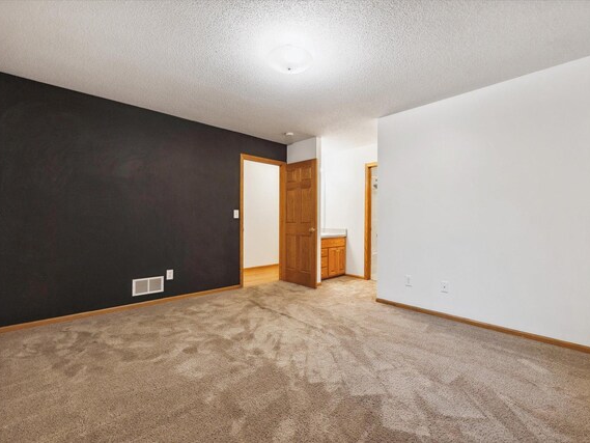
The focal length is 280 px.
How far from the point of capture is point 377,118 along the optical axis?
398 centimetres

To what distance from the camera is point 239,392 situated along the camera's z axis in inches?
73.0

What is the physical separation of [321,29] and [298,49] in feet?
0.84

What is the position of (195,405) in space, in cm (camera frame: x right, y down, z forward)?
(-60, 111, 174)

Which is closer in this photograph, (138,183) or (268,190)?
(138,183)

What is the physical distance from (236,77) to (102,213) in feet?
7.48

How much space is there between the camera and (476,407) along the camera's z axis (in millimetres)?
1672

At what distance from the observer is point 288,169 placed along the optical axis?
17.5 ft

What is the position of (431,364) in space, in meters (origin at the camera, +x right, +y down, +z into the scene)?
(1.08, 1.12, 2.19)

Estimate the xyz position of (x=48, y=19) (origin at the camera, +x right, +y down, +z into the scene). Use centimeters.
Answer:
(-178, -146, 212)

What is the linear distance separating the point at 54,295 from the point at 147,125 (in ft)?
7.48

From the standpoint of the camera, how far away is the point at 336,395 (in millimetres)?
1794

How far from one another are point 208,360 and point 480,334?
102 inches

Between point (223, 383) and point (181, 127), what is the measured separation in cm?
349

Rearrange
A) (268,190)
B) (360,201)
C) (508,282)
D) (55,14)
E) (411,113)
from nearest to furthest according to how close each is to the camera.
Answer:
(55,14) < (508,282) < (411,113) < (360,201) < (268,190)

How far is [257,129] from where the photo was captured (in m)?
4.54

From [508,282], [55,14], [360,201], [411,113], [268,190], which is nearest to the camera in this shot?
[55,14]

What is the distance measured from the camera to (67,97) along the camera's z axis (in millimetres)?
3278

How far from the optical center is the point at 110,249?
3.55 m

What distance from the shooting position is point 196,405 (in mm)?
1739

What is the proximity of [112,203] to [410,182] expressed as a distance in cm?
374

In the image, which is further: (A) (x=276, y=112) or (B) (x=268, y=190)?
(B) (x=268, y=190)

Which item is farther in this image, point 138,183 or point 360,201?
point 360,201
